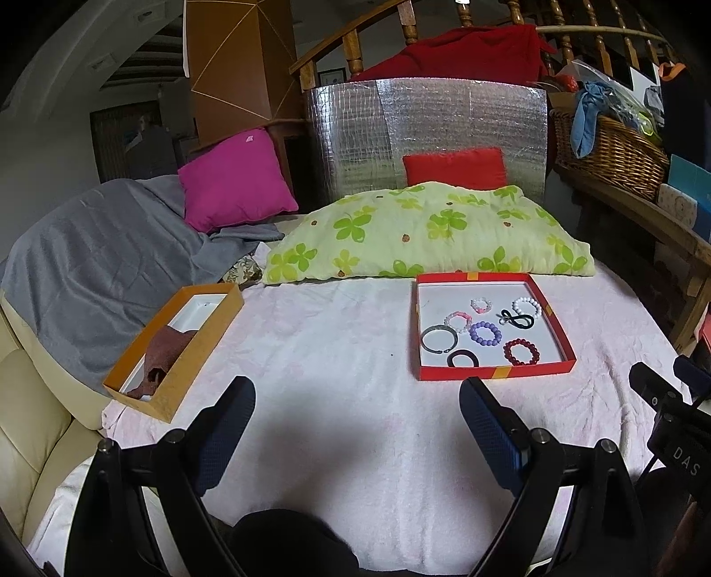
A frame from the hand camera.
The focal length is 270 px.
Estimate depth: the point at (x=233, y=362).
0.477m
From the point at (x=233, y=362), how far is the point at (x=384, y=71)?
1.147m
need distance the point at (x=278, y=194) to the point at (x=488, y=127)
0.868m
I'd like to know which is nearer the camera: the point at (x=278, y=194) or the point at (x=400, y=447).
the point at (x=400, y=447)
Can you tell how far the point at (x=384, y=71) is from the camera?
0.791m
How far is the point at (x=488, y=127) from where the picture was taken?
0.837m
